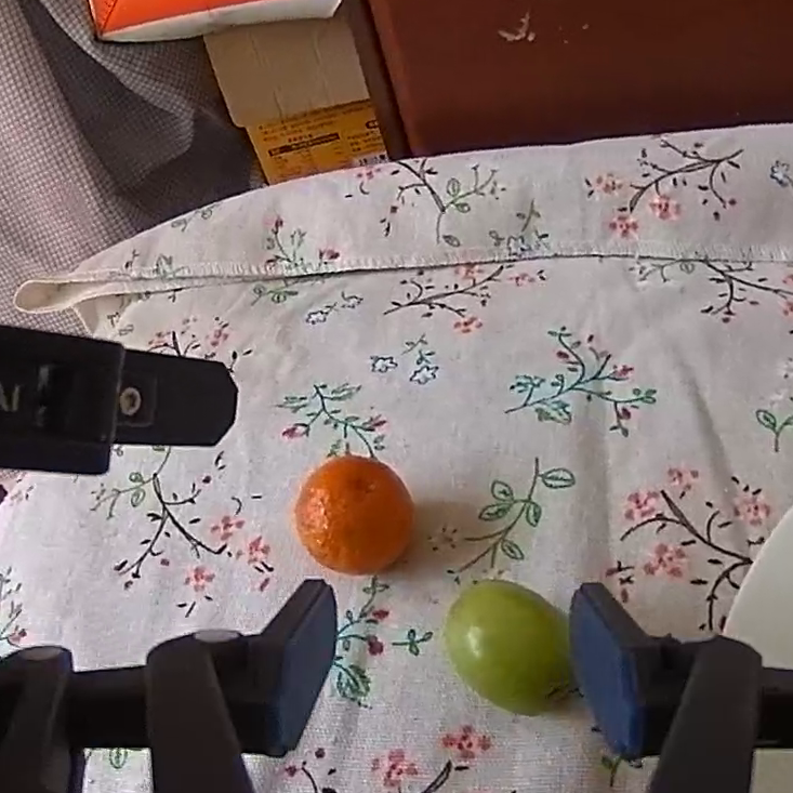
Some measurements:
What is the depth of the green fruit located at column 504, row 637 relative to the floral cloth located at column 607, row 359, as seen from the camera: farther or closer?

closer

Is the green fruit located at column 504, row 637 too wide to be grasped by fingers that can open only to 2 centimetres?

Yes

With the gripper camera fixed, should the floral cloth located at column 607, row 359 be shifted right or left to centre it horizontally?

left

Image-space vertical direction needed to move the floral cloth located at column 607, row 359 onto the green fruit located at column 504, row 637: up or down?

down

